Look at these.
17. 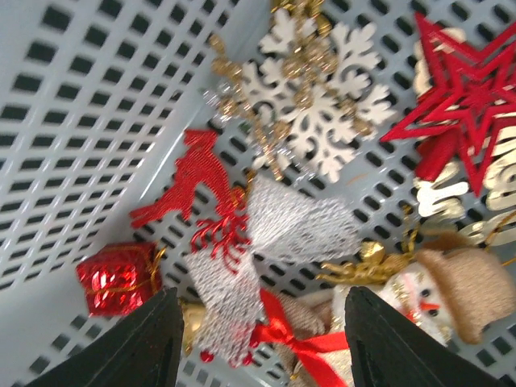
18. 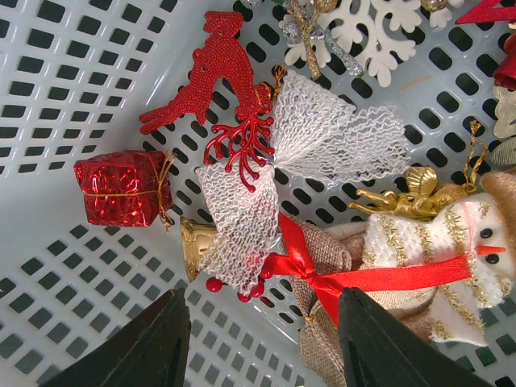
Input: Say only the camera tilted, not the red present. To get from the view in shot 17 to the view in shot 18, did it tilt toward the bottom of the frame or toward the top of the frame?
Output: toward the bottom of the frame
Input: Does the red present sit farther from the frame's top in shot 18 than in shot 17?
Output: no
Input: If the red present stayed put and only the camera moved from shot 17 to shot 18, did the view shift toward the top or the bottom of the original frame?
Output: the bottom
